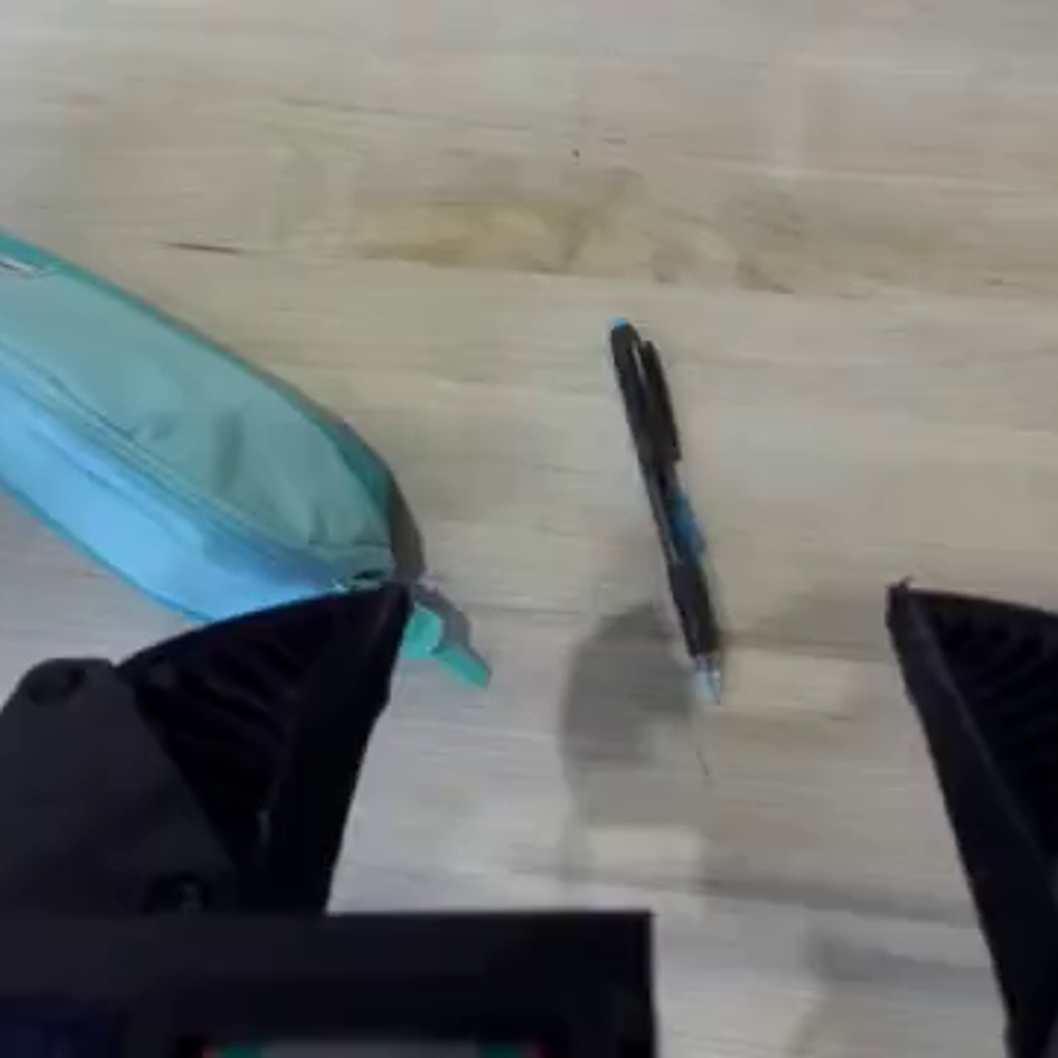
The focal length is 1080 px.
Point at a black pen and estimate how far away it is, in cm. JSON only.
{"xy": [636, 357], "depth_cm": 40.8}
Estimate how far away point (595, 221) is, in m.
0.425
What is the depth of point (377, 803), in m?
0.400
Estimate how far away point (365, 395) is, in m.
0.422
